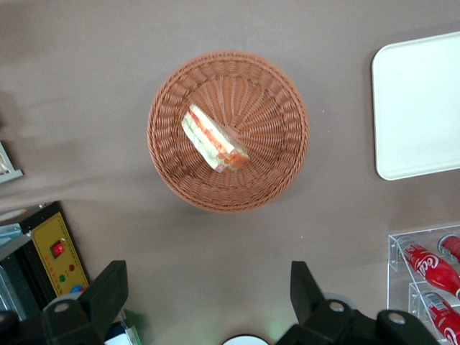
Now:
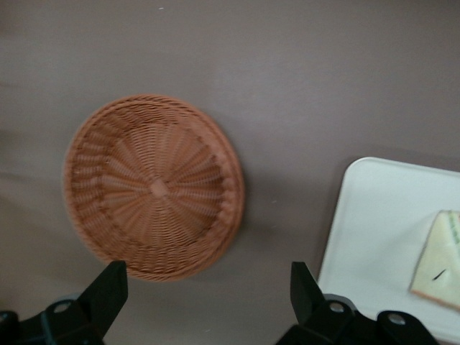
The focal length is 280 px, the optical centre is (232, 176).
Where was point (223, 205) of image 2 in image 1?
[287, 127]
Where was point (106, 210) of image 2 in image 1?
[189, 172]
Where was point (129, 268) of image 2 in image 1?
[231, 206]
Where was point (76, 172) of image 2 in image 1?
[159, 146]
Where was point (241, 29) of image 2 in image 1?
out of view
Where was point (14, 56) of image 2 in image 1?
[57, 70]
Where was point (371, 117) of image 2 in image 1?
[379, 13]
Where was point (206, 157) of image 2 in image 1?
[259, 94]
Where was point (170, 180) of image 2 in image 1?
[237, 124]
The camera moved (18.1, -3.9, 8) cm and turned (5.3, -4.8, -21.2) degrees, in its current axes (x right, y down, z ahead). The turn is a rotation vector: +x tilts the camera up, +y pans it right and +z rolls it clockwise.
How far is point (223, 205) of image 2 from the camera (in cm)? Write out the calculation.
Same point in image 1: (287, 127)
Lens distortion: small
Corrected for the turn = (287, 127) rotated by (-5.3, 4.8, 21.2) degrees = (320, 180)
Parallax in x = 320 - 223 = 97 px
Pixels from centre = 320 - 232 = 88 px
Depth = (focal length · move right - pixels from centre · move ahead) / parallax = (280 · 18.1 - 88 · 8) / 97 = (5068 - 704) / 97 = 4364 / 97 = 45.0 cm
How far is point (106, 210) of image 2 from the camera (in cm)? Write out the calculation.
Same point in image 1: (189, 172)
Lens distortion: small
Corrected for the turn = (189, 172) rotated by (-5.3, 4.8, 21.2) degrees = (212, 186)
Parallax in x = 212 - 106 = 106 px
Pixels from centre = 212 - 232 = -20 px
Depth = (focal length · move right - pixels from centre · move ahead) / parallax = (280 · 18.1 - (-20) · 8) / 106 = (5068 - (-160)) / 106 = 5228 / 106 = 49.3 cm
